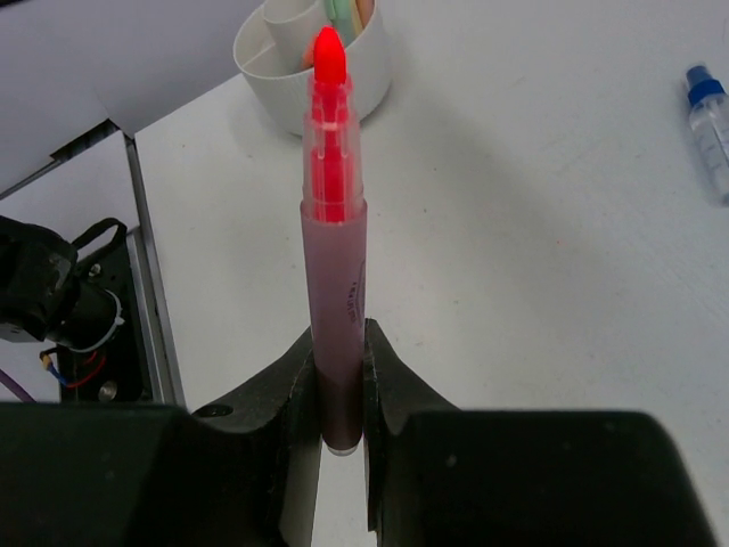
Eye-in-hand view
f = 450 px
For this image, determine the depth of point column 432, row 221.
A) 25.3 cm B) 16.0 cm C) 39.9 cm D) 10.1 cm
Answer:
C
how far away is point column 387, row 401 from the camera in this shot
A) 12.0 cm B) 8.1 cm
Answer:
B
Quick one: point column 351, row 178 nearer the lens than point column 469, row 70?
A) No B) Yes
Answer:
B
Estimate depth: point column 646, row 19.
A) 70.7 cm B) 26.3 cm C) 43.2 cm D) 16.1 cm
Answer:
C
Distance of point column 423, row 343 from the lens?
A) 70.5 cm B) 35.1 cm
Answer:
B
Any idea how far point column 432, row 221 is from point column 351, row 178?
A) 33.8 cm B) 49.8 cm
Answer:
A
